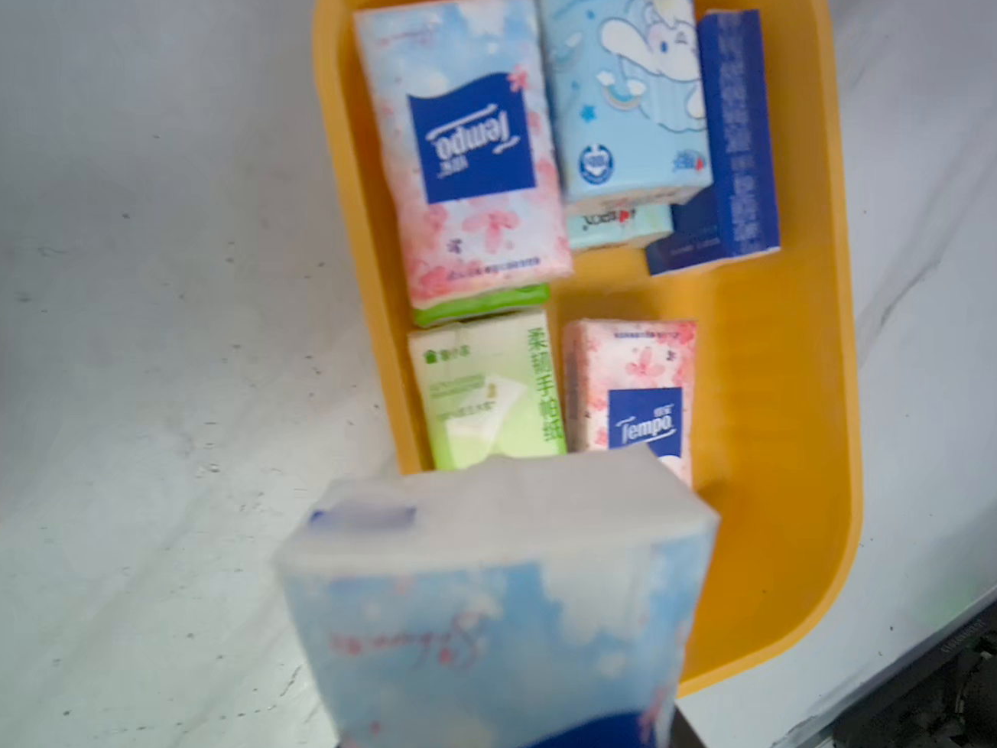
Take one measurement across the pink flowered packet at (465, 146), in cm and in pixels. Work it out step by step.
Actual size ≈ 4.8 cm
Edge pixels: (384, 162), (550, 131)
Size in the image = √((550 - 384)² + (162 - 131)²) = 169 px
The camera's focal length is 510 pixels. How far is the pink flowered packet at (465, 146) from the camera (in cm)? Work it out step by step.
Distance from the camera = focal length · actual size / size in the image = 510 · 4.8 / 169 = 14.5 cm
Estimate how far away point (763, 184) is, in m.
0.173
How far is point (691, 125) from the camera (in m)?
0.160
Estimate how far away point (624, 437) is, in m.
0.193
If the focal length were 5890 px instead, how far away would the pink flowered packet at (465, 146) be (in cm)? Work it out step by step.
Distance from the camera = focal length · actual size / size in the image = 5890 · 4.8 / 169 = 167.3 cm
